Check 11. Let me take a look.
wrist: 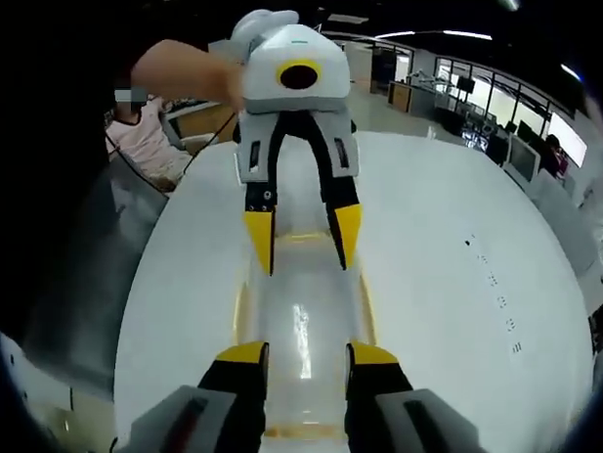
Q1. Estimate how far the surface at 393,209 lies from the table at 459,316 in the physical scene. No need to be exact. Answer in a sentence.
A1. The Euclidean distance from the table at 459,316 to the surface at 393,209 measures 216 mm.

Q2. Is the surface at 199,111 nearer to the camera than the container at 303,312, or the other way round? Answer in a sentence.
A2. Between the container at 303,312 and the surface at 199,111, the one that comes first in depth is the container at 303,312.

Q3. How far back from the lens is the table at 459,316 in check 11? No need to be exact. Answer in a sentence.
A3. The estimated depth of the table at 459,316 in check 11 from the camera is 195 mm.

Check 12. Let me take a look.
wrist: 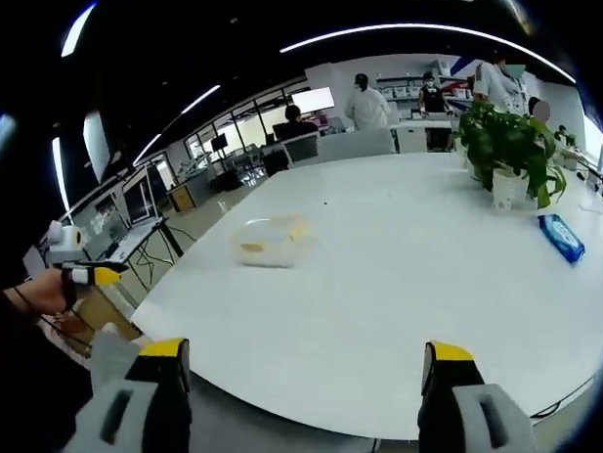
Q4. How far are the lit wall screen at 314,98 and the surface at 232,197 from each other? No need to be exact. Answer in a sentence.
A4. The distance separating the lit wall screen at 314,98 and the surface at 232,197 is roughly 2406 mm.

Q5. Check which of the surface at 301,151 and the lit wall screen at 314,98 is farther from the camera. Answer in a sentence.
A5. Between the surface at 301,151 and the lit wall screen at 314,98, the one lying at greater depth is the lit wall screen at 314,98.

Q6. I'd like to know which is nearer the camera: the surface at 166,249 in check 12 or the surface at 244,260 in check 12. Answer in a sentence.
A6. From the camera's viewpoint, the closer of the surface at 166,249 in check 12 and the surface at 244,260 in check 12 is the surface at 244,260 in check 12.

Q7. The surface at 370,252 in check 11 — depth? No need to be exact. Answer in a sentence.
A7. The z-distance from the camera to the surface at 370,252 in check 11 is 279 mm.

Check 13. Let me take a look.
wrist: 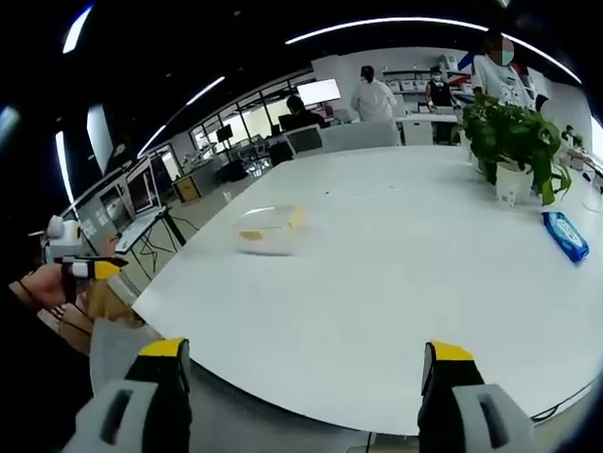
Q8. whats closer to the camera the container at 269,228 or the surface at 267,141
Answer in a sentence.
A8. Measured from the camera, the closer of the container at 269,228 and the surface at 267,141 is the container at 269,228.

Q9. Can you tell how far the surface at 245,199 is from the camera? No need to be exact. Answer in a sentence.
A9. In this image, the depth of the surface at 245,199 is roughly 893 mm.

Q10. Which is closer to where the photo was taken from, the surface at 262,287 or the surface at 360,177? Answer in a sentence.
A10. Between the surface at 262,287 and the surface at 360,177, the one more in the foreground is the surface at 262,287.

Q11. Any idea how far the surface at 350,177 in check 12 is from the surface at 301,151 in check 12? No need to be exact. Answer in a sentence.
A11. The 3D distance between the surface at 350,177 in check 12 and the surface at 301,151 in check 12 comes to 1499 mm.

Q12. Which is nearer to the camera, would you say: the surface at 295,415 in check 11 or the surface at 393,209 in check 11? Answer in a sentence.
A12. From the camera's viewpoint, the closer of the surface at 295,415 in check 11 and the surface at 393,209 in check 11 is the surface at 295,415 in check 11.

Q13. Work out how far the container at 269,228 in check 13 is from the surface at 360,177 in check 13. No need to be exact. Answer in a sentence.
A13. From the container at 269,228 in check 13 to the surface at 360,177 in check 13 it is 435 mm.

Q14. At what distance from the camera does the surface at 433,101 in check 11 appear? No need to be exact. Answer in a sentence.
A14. Judging by eye, the surface at 433,101 in check 11 is 3134 mm from the camera.

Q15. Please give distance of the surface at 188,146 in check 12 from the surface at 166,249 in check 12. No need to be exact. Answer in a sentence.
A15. A string stretched from the surface at 188,146 in check 12 to the surface at 166,249 in check 12 would measure 3835 mm.

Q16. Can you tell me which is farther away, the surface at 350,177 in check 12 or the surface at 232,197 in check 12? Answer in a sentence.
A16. Of the surface at 350,177 in check 12 and the surface at 232,197 in check 12, the one sitting further away is the surface at 232,197 in check 12.

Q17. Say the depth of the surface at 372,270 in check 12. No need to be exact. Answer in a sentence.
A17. The surface at 372,270 in check 12 appears at a camera distance of 365 mm.

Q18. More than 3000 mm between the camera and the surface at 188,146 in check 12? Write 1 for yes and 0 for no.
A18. 1

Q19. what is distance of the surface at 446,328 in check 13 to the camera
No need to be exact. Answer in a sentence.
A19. Along the camera's viewing axis, the surface at 446,328 in check 13 is 199 mm out.

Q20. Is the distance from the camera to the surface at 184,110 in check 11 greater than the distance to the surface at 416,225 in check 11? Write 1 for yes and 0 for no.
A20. 1

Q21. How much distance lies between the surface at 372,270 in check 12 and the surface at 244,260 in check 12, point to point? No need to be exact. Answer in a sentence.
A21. Taking depth into account, the surface at 372,270 in check 12 and the surface at 244,260 in check 12 are 308 mm apart.

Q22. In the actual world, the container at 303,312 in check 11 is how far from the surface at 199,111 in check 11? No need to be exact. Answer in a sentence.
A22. From the container at 303,312 in check 11 to the surface at 199,111 in check 11 it is 2045 mm.

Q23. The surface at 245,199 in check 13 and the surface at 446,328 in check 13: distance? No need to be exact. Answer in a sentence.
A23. The straight-line distance between the surface at 245,199 in check 13 and the surface at 446,328 in check 13 is 861 mm.

